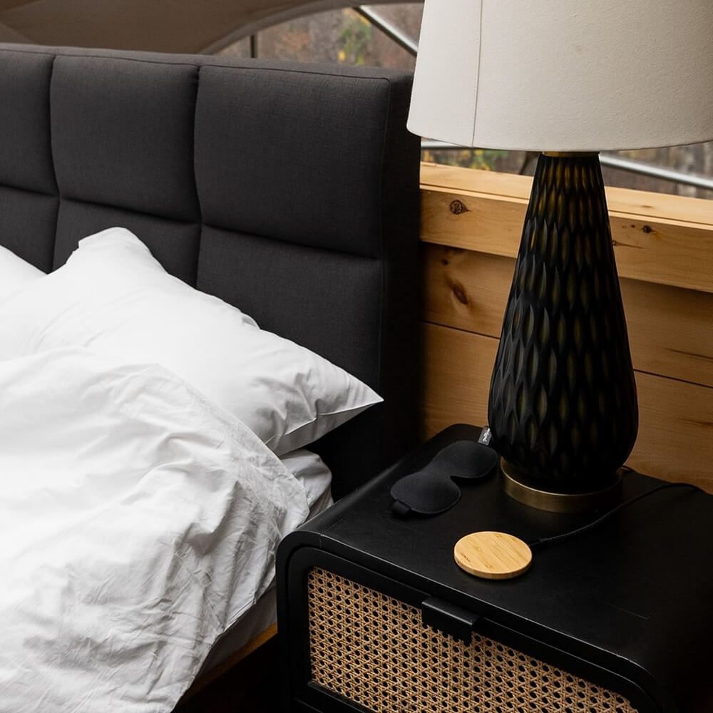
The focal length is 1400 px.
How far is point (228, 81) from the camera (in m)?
2.09
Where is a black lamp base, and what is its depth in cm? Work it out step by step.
Pixel: (565, 347)
Endpoints: (560, 507), (568, 156)
Size in the image = sqrt((568 - 560)^2 + (507 - 156)^2) = 351 px
Physical size: about 42.4 cm
Distance from the camera = focal length * physical size / size in the image = 1400 * 42.4 / 351 = 169.1 cm
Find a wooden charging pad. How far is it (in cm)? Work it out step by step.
Pixel: (493, 555)
Endpoints: (453, 551), (532, 559)
Size in the image = sqrt((532 - 453)^2 + (559 - 551)^2) = 79 px
Physical size: about 9.4 cm
Distance from the camera = focal length * physical size / size in the image = 1400 * 9.4 / 79 = 166.6 cm
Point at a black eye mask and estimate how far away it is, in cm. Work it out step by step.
Pixel: (439, 479)
Endpoints: (392, 509), (492, 449)
Size in the image = sqrt((492 - 392)^2 + (509 - 449)^2) = 117 px
Physical size: about 15.0 cm
Distance from the camera = focal length * physical size / size in the image = 1400 * 15.0 / 117 = 179.5 cm
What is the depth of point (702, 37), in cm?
149.5
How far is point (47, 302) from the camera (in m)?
2.13
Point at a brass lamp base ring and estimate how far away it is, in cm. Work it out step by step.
Pixel: (560, 498)
Endpoints: (504, 487), (619, 500)
Size in the image = sqrt((619 - 504)^2 + (500 - 487)^2) = 116 px
Physical size: about 14.7 cm
Distance from the camera = focal length * physical size / size in the image = 1400 * 14.7 / 116 = 177.4 cm
